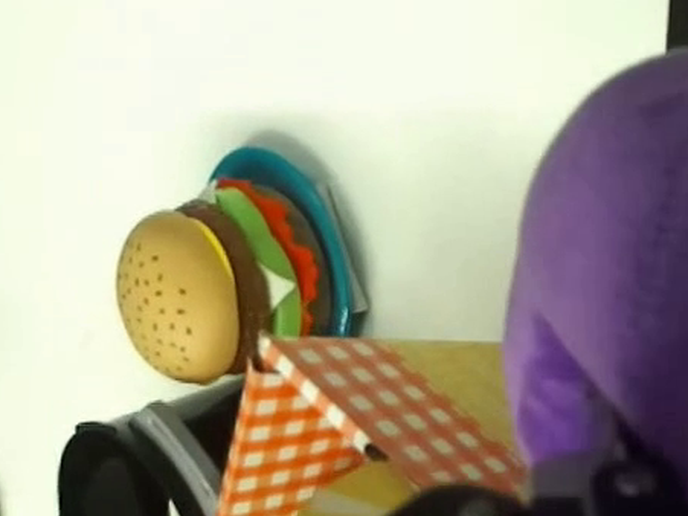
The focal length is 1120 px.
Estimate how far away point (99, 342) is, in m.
0.578
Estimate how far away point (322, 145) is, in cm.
41.4
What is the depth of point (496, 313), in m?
0.373
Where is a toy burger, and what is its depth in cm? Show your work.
Pixel: (234, 269)
Edge pixels: (118, 301), (339, 227)
Span in the image = sqrt((339 - 118)^2 + (301 - 227)^2) = 233 px
Real span ≈ 8.5 cm
Distance = focal length * real span / span in the image = 1120 * 8.5 / 233 = 40.9 cm
